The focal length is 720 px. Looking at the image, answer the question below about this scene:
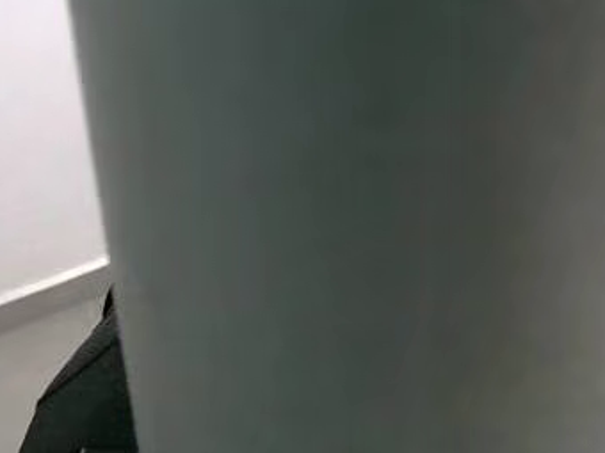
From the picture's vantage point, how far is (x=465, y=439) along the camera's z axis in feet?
0.18

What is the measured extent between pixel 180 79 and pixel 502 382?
1.22 inches

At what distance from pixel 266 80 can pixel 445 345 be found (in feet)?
0.07

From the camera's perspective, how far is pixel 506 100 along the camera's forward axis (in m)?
0.04

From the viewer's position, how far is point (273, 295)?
2.03 inches

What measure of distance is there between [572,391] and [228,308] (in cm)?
2.6

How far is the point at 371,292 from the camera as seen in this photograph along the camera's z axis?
0.163 ft

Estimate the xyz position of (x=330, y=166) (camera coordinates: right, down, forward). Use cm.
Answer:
(0.2, -0.4, 4.6)

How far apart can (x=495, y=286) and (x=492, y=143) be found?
10mm

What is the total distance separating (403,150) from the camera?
4.5 centimetres

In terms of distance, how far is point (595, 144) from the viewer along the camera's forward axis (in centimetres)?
4.5

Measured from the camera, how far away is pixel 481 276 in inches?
1.92

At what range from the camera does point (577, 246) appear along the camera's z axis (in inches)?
1.89

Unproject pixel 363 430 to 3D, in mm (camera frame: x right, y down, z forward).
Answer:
(5, 15, 56)

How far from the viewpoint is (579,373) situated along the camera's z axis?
0.174 feet

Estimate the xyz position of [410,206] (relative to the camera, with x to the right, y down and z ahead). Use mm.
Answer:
(7, -1, 47)
